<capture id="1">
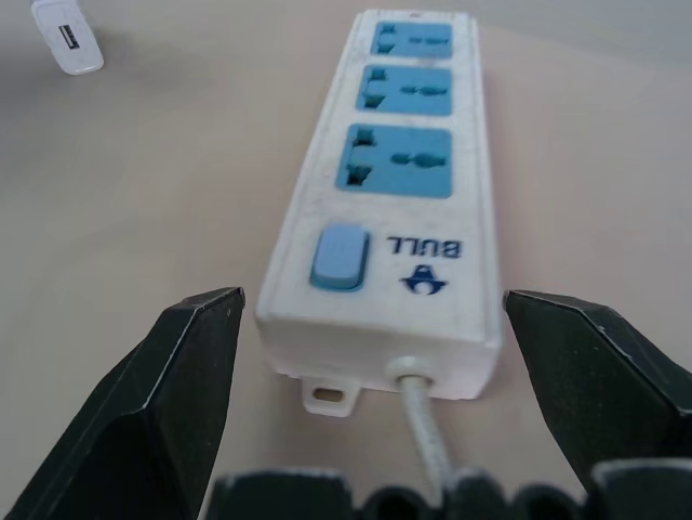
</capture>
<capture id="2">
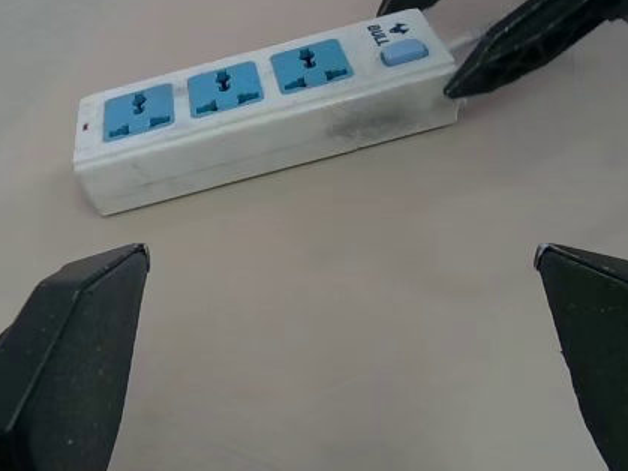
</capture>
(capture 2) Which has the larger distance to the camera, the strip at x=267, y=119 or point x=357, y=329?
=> When the strip at x=267, y=119 and point x=357, y=329 are compared by camera distance, the farther is the strip at x=267, y=119.
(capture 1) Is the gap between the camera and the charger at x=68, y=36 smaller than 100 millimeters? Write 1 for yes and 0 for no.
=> 0
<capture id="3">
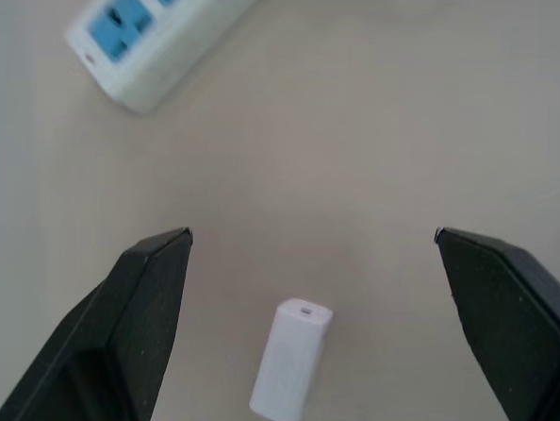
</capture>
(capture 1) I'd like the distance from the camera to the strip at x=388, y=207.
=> Along the camera's viewing axis, the strip at x=388, y=207 is 131 millimeters out.
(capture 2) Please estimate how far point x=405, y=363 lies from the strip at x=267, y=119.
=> Taking depth into account, point x=405, y=363 and the strip at x=267, y=119 are 118 millimeters apart.
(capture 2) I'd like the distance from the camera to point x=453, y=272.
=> Measured from the camera, point x=453, y=272 is 228 millimeters away.
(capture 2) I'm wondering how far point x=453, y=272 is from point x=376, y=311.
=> The distance from point x=376, y=311 to point x=453, y=272 is 33 millimeters.
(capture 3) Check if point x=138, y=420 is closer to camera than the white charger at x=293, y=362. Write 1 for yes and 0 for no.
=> 1
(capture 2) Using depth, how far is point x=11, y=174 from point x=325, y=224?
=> The estimated distance from point x=325, y=224 to point x=11, y=174 is 179 millimeters.
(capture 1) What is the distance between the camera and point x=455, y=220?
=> Point x=455, y=220 lies at roughly 128 millimeters from the camera.
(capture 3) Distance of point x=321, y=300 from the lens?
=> The range from the camera to point x=321, y=300 is 175 millimeters.
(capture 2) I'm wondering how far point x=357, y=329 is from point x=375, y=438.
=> In the real scene, point x=375, y=438 and point x=357, y=329 are separated by 41 millimeters, point to point.
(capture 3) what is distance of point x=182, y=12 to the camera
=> The camera sees point x=182, y=12 at a depth of 195 millimeters.
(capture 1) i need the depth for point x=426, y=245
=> Seen from the camera, point x=426, y=245 lies at a depth of 121 millimeters.
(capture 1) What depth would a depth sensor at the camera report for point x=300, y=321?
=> In camera coordinates, point x=300, y=321 has a depth of 106 millimeters.
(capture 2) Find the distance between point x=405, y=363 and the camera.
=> The estimated depth of point x=405, y=363 from the camera is 206 millimeters.
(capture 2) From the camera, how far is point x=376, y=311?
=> The distance between the lens and point x=376, y=311 is 221 millimeters.
